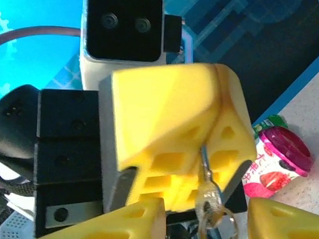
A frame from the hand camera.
horizontal and vertical fingertip correction for the key at (207, 179) ... Right: 0.1 cm / up: 0.8 cm
approach-axis distance from the jaw tips to the key at (207, 179) ... 0.6 cm
